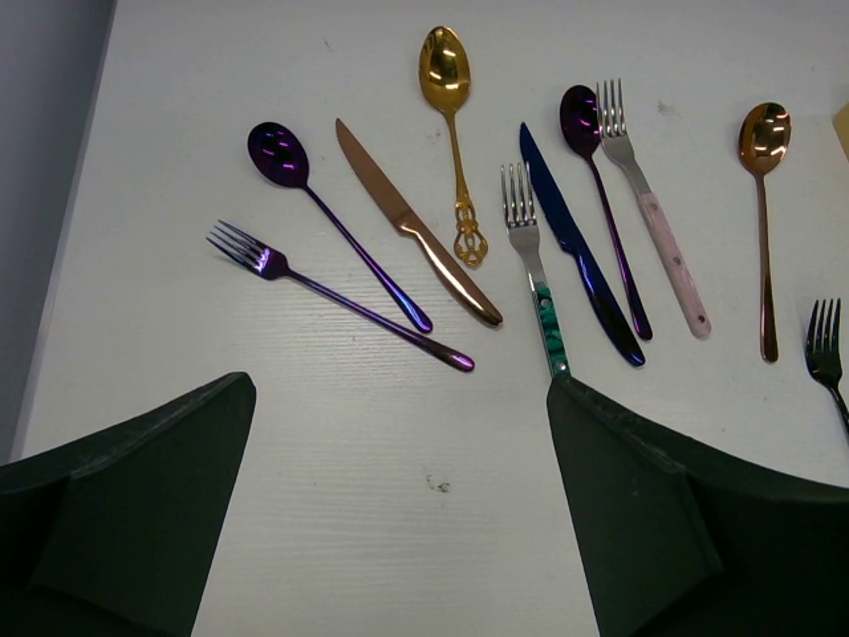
If the gripper needs to reach the dark blue handle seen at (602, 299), does it go right or left from the camera's viewpoint?
A) left
B) right
B
Hit the dark blue handle sideways toward the farthest side edge of the frame. Which way is that, left or right?
A) left
B) right
A
